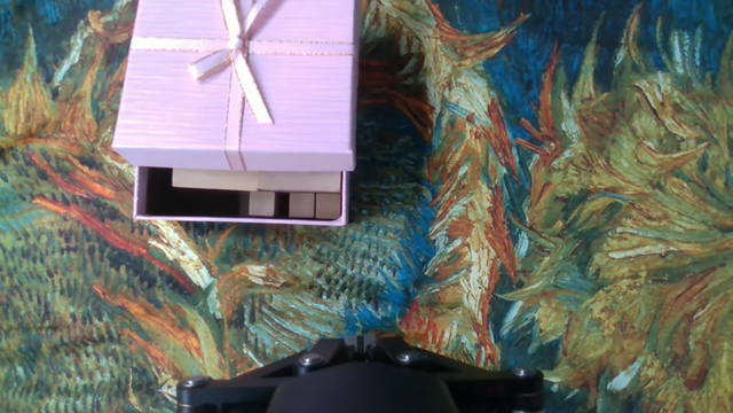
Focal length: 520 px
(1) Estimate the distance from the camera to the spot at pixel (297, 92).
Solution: Roughly 33.4cm.
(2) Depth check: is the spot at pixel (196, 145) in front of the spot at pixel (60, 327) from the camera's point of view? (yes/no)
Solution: yes
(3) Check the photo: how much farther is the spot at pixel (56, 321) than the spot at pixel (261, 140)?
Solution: Something like 8.6cm.
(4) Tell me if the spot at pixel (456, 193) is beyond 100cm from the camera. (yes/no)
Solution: no
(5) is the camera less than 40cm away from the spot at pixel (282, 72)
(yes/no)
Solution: yes
